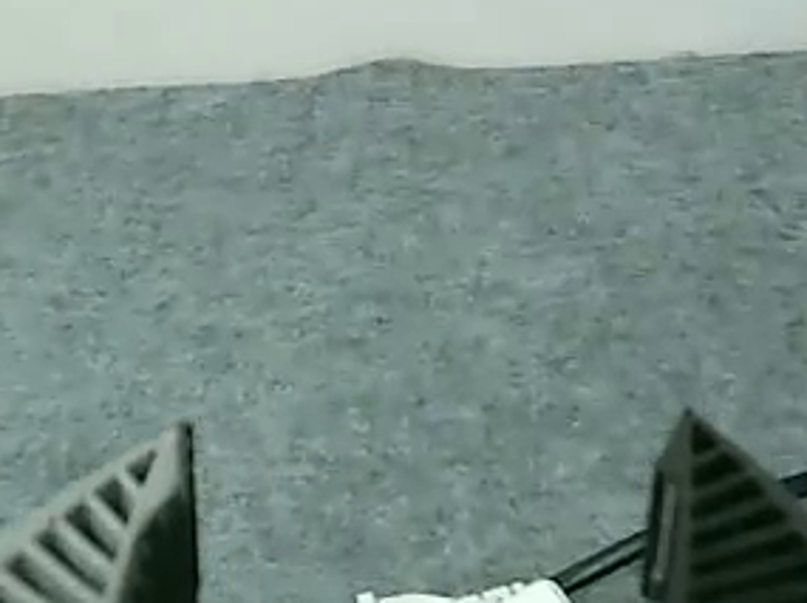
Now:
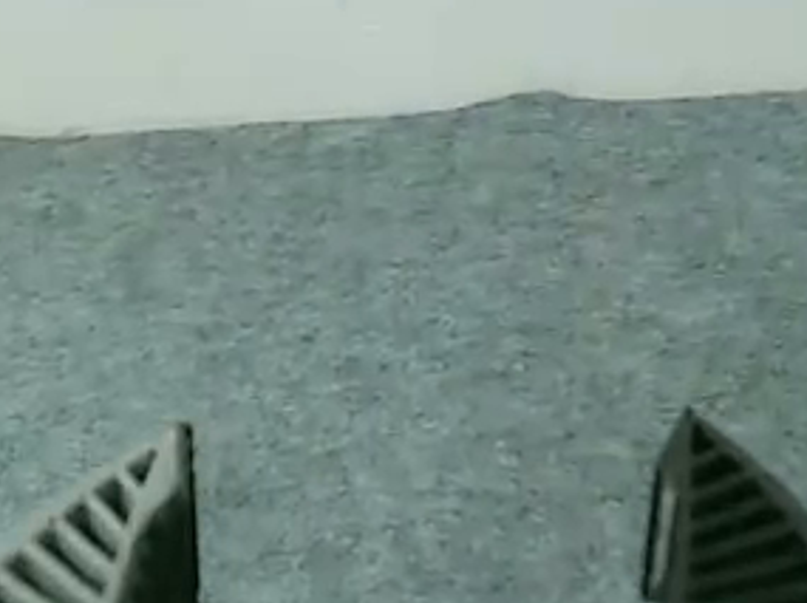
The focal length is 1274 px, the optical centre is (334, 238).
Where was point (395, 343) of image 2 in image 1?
[250, 311]
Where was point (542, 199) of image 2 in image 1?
[400, 167]
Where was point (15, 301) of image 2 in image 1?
out of view
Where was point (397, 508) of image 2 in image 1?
[250, 475]
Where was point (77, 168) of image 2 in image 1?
out of view
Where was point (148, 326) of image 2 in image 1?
[1, 296]
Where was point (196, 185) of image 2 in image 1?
[53, 151]
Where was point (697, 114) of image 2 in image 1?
[552, 83]
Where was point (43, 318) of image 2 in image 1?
out of view
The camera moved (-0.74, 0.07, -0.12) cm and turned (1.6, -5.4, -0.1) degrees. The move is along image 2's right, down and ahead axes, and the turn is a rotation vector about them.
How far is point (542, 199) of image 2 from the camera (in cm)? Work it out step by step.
Same point in image 1: (400, 167)
Lens distortion: small
Without the rotation = (400, 167) rotated by (-1.6, 5.4, 0.1) degrees = (521, 202)
Shift in x = 521 - 542 = -21 px
Pixels from centre = 521 - 334 = 187 px
Depth = (focal length × move right - pixels from centre × move ahead) / shift = (1274 × (-0.74) - 187 × (-0.12)) / (-21) = (-942.76 - (-22.44)) / (-21) = -920.32 / (-21) = 43.8 cm
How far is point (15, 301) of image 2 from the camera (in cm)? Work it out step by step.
Same point in image 1: out of view, so can't triangulate
Depth by eye ≈ 45.4 cm
